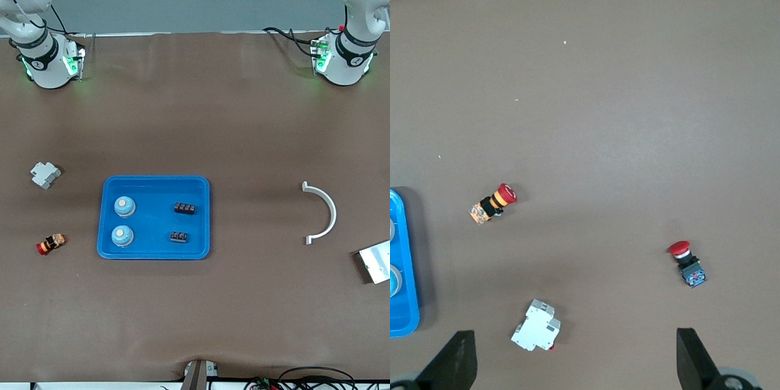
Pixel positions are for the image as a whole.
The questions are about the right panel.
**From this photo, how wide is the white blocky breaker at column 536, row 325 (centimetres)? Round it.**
6

